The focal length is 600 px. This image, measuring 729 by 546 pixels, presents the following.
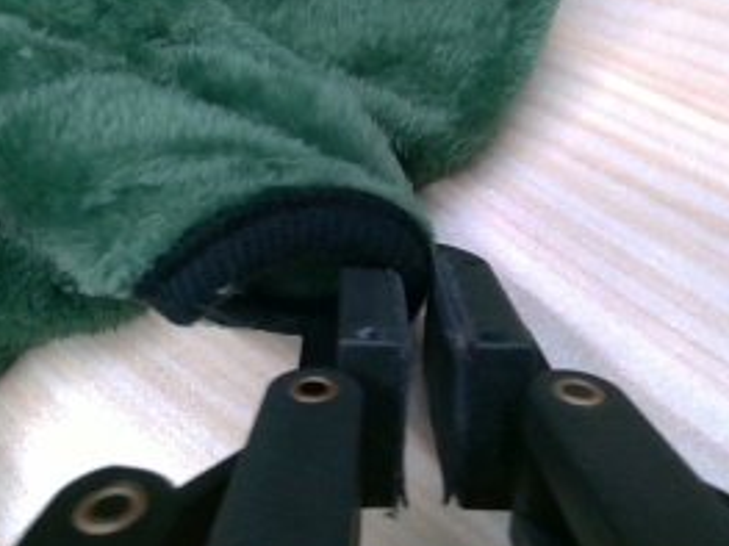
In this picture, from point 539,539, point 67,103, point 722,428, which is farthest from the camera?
point 722,428

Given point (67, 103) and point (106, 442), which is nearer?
point (67, 103)

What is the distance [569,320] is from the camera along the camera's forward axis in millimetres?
118

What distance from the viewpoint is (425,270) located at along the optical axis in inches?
3.64

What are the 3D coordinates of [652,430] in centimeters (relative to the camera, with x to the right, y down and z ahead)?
(2.9, 1.6, 6.2)

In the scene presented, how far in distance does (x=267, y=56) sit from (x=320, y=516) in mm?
92

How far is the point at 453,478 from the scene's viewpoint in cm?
7.8

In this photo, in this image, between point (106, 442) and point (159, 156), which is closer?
point (159, 156)

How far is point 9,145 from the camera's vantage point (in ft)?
0.280

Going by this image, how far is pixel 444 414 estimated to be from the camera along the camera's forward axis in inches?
3.17

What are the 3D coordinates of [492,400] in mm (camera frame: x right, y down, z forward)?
(15, 15, 74)

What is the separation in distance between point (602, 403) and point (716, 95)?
0.102 meters

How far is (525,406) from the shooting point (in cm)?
7.0

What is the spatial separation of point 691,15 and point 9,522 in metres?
0.184

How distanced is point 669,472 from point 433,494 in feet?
0.193

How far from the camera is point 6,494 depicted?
11.4 centimetres

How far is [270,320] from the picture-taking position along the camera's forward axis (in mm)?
93

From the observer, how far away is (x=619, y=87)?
0.138 metres

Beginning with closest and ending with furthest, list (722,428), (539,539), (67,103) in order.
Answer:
(539,539)
(67,103)
(722,428)

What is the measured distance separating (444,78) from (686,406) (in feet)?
0.251

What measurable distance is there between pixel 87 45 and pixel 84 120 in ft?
0.101

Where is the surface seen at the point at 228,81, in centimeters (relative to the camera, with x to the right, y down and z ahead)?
(-2.4, -3.4, 10.5)
